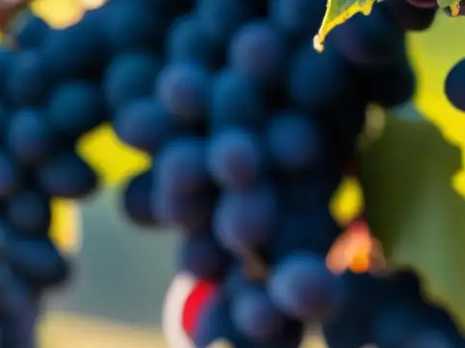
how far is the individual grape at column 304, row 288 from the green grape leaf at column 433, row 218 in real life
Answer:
about 6.0 cm
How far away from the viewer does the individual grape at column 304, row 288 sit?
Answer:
about 52.2 cm
